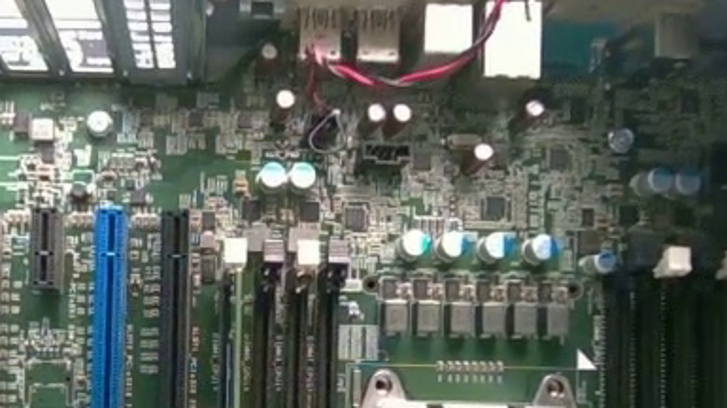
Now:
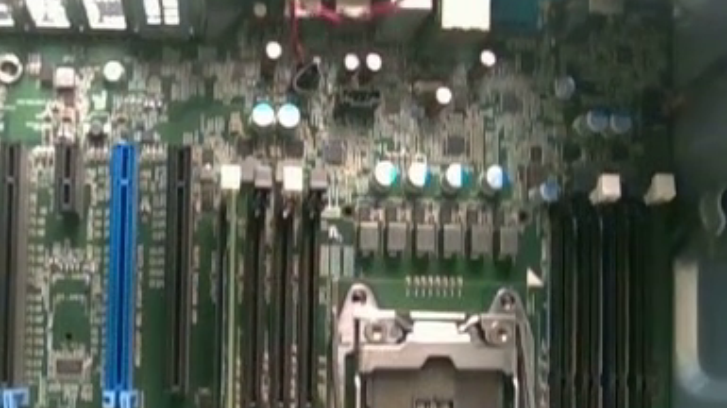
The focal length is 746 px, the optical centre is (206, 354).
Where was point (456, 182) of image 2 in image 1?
[497, 251]
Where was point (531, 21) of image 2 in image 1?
[582, 64]
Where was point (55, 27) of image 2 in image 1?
[31, 70]
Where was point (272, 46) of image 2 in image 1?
[284, 94]
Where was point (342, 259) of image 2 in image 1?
[364, 340]
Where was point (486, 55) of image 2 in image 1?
[532, 105]
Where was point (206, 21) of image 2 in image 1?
[207, 65]
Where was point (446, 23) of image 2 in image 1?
[490, 70]
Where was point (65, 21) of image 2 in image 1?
[42, 64]
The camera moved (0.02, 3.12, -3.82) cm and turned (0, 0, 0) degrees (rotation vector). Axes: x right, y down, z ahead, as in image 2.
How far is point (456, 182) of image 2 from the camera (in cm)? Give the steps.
In image 1: (497, 251)
Lens distortion: small
With the camera's turn undone = (497, 251) rotated by (0, 0, 0) degrees = (497, 251)
Disparity in y = 251 - 182 = 69 px
Pixels from centre = 251 - 354 = -103 px
Depth = (focal length * move down - pixels from centre * move ahead) / disparity = (746 * 3.12 - (-103) * (-3.82)) / 69 = (2327.52 - 393.46) / 69 = 1934.06 / 69 = 28.0 cm
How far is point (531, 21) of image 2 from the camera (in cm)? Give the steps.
In image 1: (582, 64)
Lens distortion: small
With the camera's turn undone = (582, 64) rotated by (0, 0, 0) degrees = (582, 64)
Disparity in x = 582 - 531 = 51 px
Pixels from centre = 582 - 206 = 376 px
Depth = (focal length * move right - pixels from centre * move ahead) / disparity = (746 * 0.02 - 376 * (-3.82)) / 51 = (14.92 - (-1436.32)) / 51 = 1451.24 / 51 = 28.5 cm
